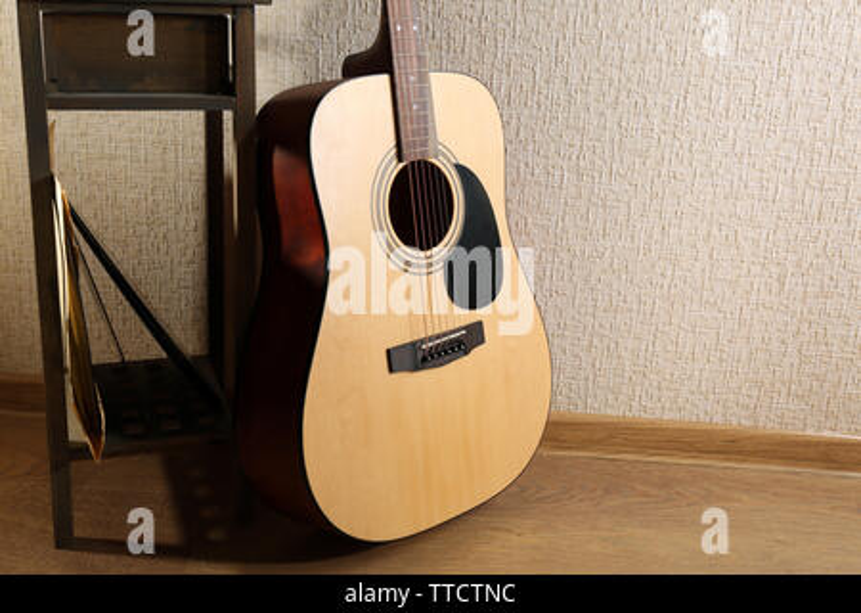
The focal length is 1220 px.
Tip to tip, the sound hole measures about 0.10 metres.
The camera depth at the guitar bridge is 1.33 metres.
The camera depth at the sound hole is 1.34 metres.
